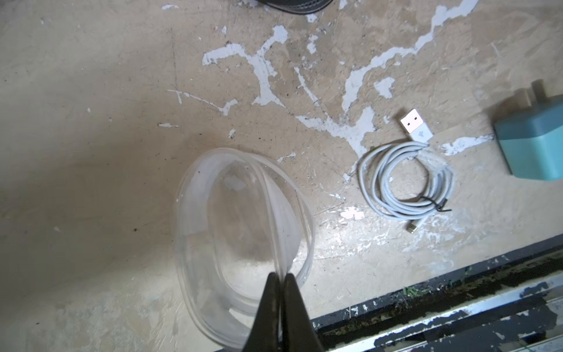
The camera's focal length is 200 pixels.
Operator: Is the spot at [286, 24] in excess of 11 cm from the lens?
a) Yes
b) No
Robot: a
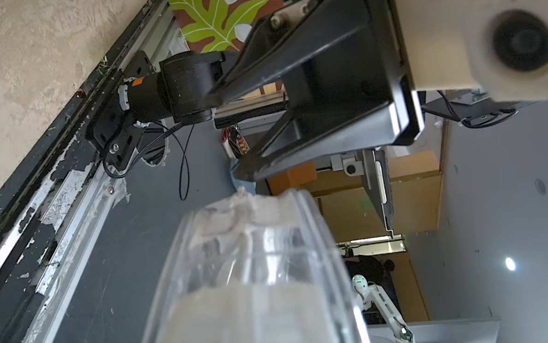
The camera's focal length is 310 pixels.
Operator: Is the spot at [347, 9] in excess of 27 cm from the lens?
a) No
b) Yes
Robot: a
